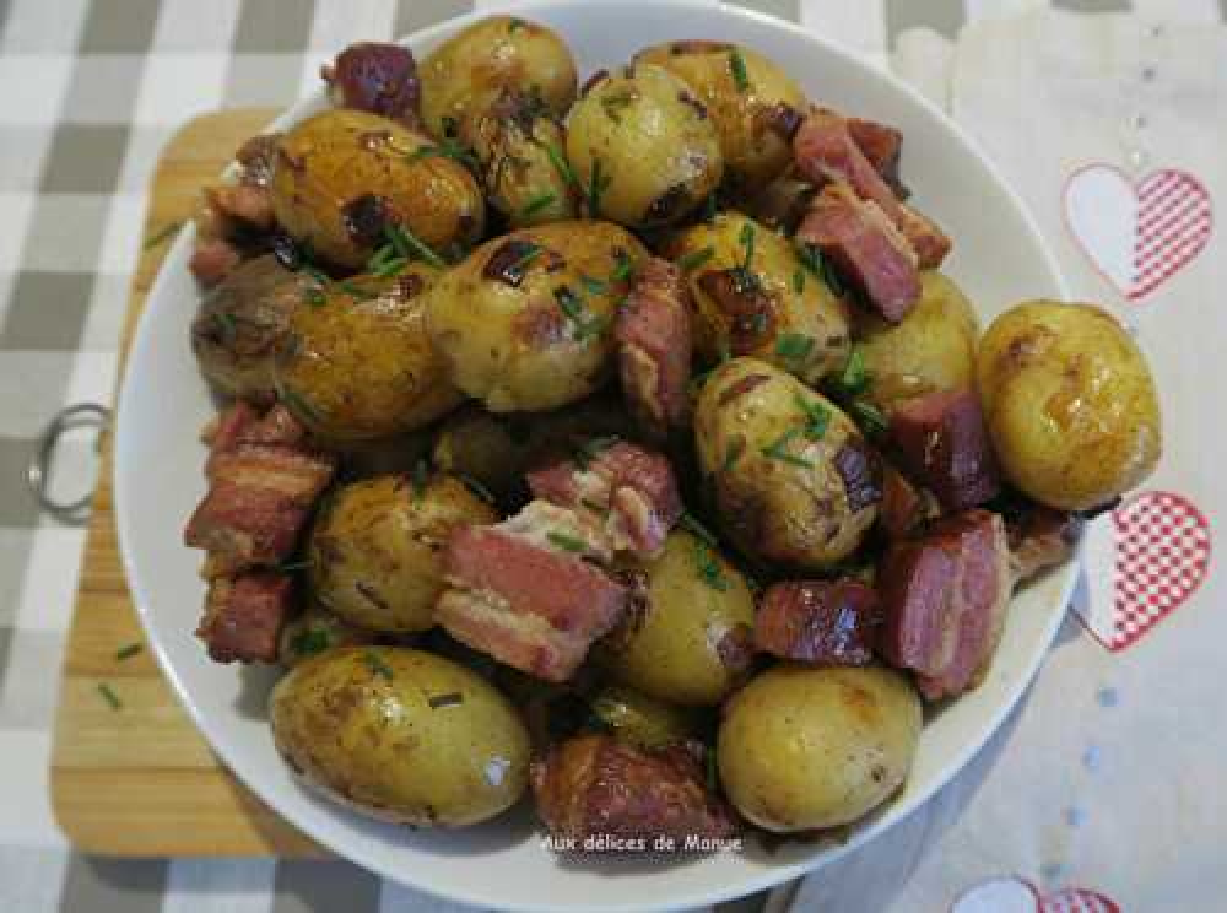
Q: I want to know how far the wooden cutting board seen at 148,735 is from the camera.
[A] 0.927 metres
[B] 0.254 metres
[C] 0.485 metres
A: C
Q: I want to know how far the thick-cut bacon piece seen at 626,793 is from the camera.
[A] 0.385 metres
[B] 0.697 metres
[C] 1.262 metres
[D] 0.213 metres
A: A
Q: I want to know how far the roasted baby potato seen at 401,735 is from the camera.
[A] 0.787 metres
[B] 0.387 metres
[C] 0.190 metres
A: B
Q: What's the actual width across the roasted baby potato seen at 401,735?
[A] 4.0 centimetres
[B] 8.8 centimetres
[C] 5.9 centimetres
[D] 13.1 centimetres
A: A
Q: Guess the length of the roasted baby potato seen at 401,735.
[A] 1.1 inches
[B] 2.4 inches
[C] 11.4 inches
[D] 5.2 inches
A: B
